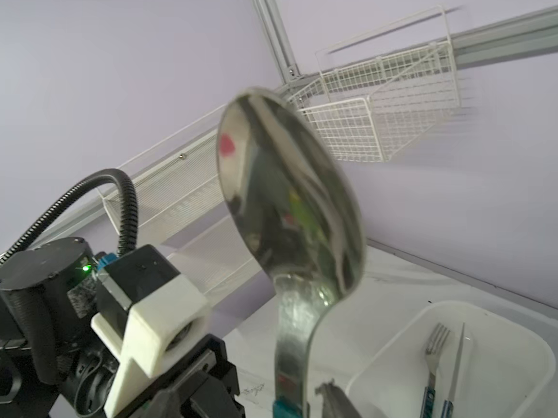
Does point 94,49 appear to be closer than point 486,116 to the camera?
No

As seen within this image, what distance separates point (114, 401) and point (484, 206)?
1.922ft

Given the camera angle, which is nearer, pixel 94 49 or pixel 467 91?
pixel 467 91

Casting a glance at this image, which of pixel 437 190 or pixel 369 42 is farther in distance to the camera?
pixel 437 190

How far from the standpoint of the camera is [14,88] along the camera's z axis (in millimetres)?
515

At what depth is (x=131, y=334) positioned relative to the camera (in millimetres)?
129

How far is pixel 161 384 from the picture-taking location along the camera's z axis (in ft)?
0.589

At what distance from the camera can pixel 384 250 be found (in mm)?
811

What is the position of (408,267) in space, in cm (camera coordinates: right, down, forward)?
(27.1, 11.8, 72.2)

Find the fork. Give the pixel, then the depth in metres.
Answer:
(435, 339), 0.537 metres

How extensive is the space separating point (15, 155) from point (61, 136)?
0.268 feet

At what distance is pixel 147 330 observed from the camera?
12.3 centimetres

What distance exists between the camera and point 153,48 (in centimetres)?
61.6

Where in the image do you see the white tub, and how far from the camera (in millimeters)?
(538,354), 436 millimeters

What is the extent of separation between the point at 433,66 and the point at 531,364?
0.391 meters

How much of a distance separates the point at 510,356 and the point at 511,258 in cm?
15.5

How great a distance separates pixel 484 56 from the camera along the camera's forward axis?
0.415 m

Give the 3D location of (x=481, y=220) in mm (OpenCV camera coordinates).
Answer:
(332, 19, 578)

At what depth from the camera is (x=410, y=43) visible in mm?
514
